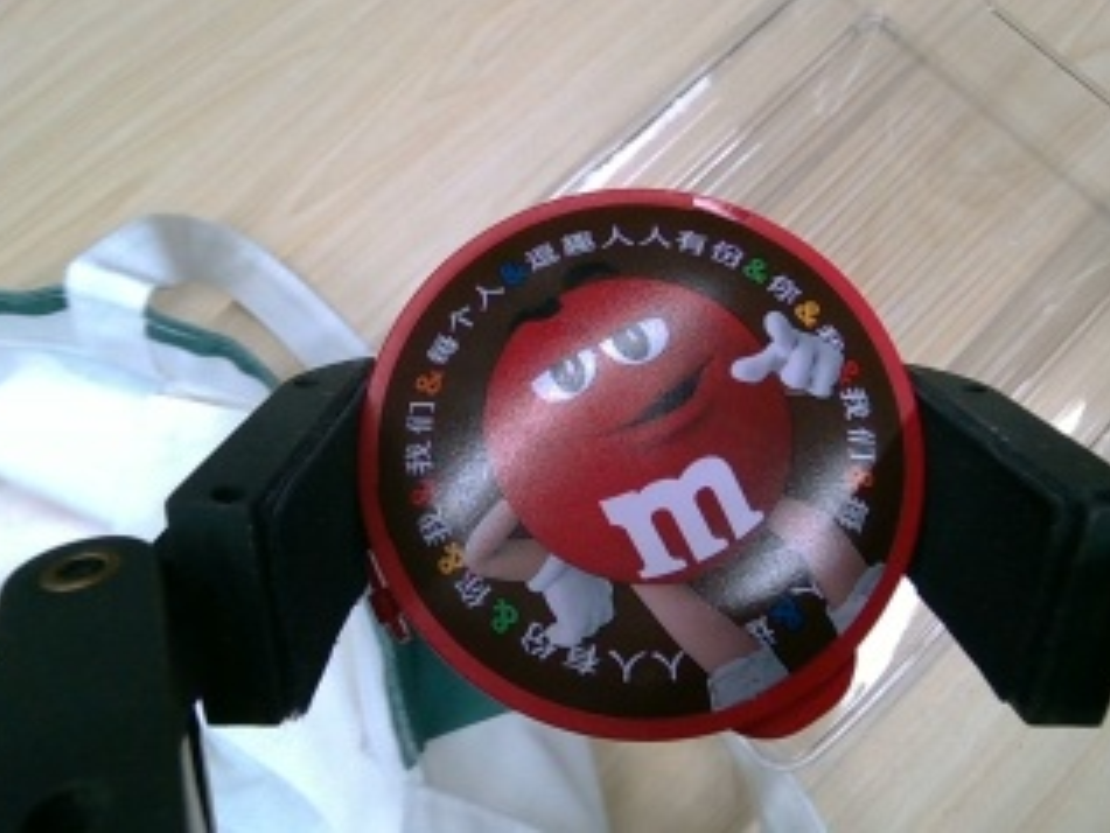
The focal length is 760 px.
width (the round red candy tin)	6.4 cm.
